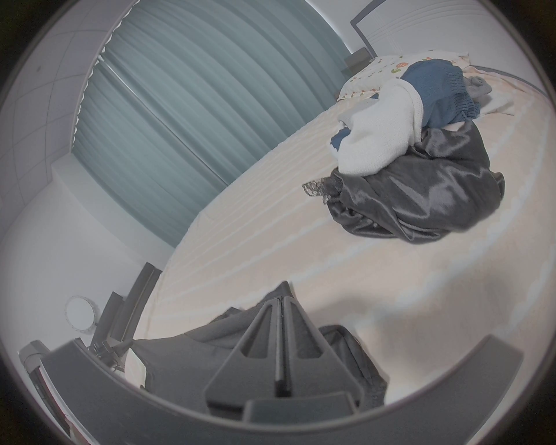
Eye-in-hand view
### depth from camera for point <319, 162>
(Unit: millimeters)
Looks like 376 mm.

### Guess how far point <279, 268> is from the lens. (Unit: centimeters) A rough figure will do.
Approximately 23 cm.

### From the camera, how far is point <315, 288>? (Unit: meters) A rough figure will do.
0.17 m.

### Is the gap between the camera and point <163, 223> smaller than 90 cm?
no

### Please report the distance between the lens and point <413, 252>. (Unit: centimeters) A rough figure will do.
12 cm or so.

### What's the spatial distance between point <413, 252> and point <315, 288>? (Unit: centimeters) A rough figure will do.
It's about 12 cm.

